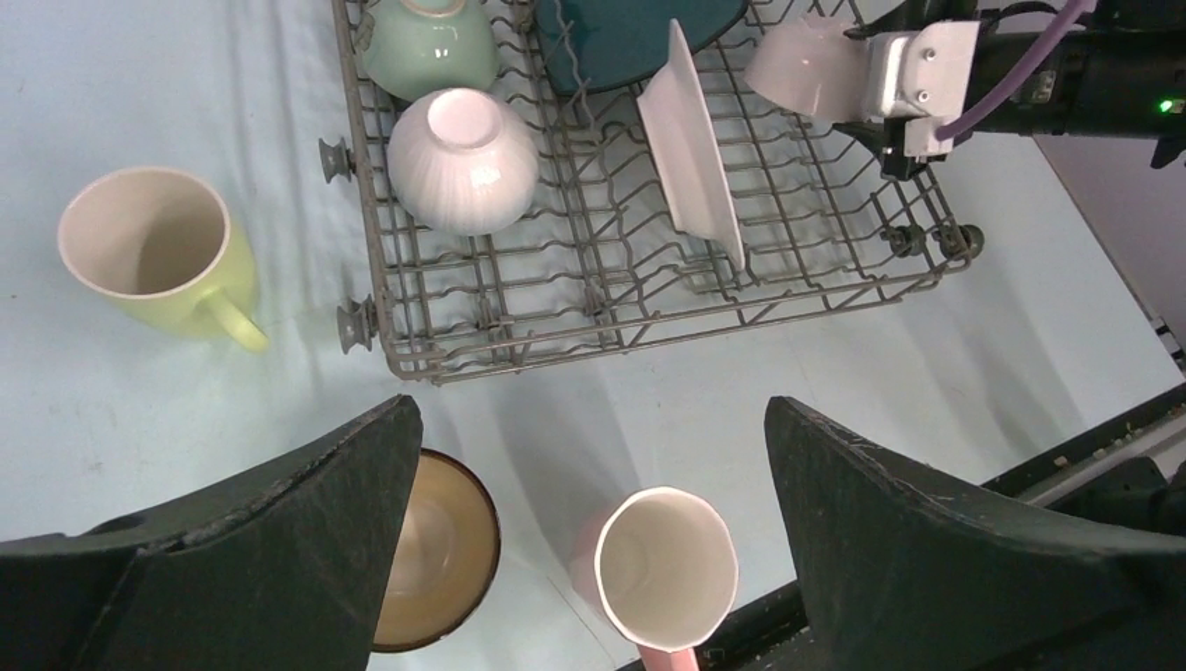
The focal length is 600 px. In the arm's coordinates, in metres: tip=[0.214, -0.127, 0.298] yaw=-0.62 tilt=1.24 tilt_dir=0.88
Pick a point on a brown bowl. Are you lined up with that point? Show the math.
Brown bowl: pixel (451, 537)
Where the gripper would land if it went straight down: (497, 505)
Offset right in the image ≈ -0.031 m
Offset up in the image ≈ -0.022 m
Image right, in the arm's axes = (cos(yaw), sin(yaw)) = (cos(-0.62), sin(-0.62)) = (0.814, -0.581)
Image up, in the arm's axes = (-sin(yaw), cos(yaw)) = (0.581, 0.814)
Move = offset right * image right + offset up * image up = -0.031 * (0.814, -0.581) + (-0.022) * (0.581, 0.814) = (-0.038, 0.000) m
New position = tip + move = (0.214, -0.127) + (-0.038, 0.000) = (0.176, -0.127) m
Length of the move = sqrt((-0.038)^2 + 0.000^2) = 0.038 m
Lined up (within 0.02 m)? 0.038 >= 0.02, so no
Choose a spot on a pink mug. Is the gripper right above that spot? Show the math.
Pink mug: pixel (652, 569)
Where the gripper would land if it went straight down: (497, 505)
Offset right in the image ≈ 0.104 m
Offset up in the image ≈ -0.042 m
Image right, in the arm's axes = (cos(yaw), sin(yaw)) = (cos(-0.62), sin(-0.62)) = (0.814, -0.581)
Image up, in the arm's axes = (-sin(yaw), cos(yaw)) = (0.581, 0.814)
Move = offset right * image right + offset up * image up = 0.104 * (0.814, -0.581) + (-0.042) * (0.581, 0.814) = (0.060, -0.095) m
New position = tip + move = (0.214, -0.127) + (0.060, -0.095) = (0.274, -0.222) m
Length of the move = sqrt(0.060^2 + (-0.095)^2) = 0.112 m
Lined up (within 0.02 m)? 0.112 >= 0.02, so no
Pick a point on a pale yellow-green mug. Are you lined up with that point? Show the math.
Pale yellow-green mug: pixel (154, 248)
Where the gripper would land if it went straight down: (497, 505)
Offset right in the image ≈ -0.226 m
Offset up in the image ≈ 0.147 m
Image right, in the arm's axes = (cos(yaw), sin(yaw)) = (cos(-0.62), sin(-0.62)) = (0.814, -0.581)
Image up, in the arm's axes = (-sin(yaw), cos(yaw)) = (0.581, 0.814)
Move = offset right * image right + offset up * image up = -0.226 * (0.814, -0.581) + 0.147 * (0.581, 0.814) = (-0.099, 0.251) m
New position = tip + move = (0.214, -0.127) + (-0.099, 0.251) = (0.115, 0.124) m
Length of the move = sqrt((-0.099)^2 + 0.251^2) = 0.270 m
Lined up (within 0.02 m)? 0.270 >= 0.02, so no
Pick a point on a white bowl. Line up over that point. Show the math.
White bowl: pixel (463, 160)
Where the gripper would land if it went straight down: (497, 505)
Offset right in the image ≈ -0.042 m
Offset up in the image ≈ 0.226 m
Image right, in the arm's axes = (cos(yaw), sin(yaw)) = (cos(-0.62), sin(-0.62)) = (0.814, -0.581)
Image up, in the arm's axes = (-sin(yaw), cos(yaw)) = (0.581, 0.814)
Move = offset right * image right + offset up * image up = -0.042 * (0.814, -0.581) + 0.226 * (0.581, 0.814) = (0.097, 0.208) m
New position = tip + move = (0.214, -0.127) + (0.097, 0.208) = (0.311, 0.081) m
Length of the move = sqrt(0.097^2 + 0.208^2) = 0.230 m
Lined up to begin with (within 0.02 m)? 0.230 >= 0.02, so no
